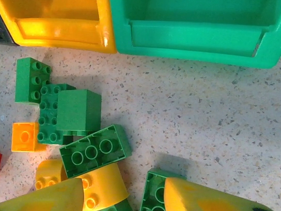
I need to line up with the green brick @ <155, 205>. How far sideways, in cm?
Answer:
It comes to 2.8 cm right.
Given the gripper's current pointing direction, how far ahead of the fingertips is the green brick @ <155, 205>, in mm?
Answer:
The green brick @ <155, 205> is 48 mm ahead.
